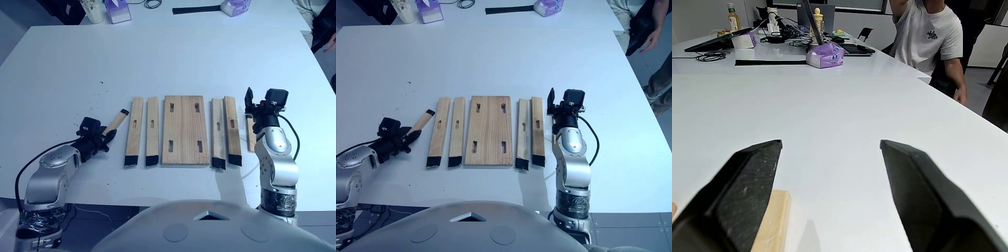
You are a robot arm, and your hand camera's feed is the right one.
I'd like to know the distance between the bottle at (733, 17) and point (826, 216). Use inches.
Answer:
48.6 in
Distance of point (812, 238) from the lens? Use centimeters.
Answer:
14.2 cm
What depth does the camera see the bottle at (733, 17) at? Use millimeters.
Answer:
921 mm
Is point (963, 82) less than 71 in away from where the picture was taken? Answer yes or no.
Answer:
yes
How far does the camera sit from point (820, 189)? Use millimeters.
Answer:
181 mm
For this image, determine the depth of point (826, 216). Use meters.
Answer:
0.159 m
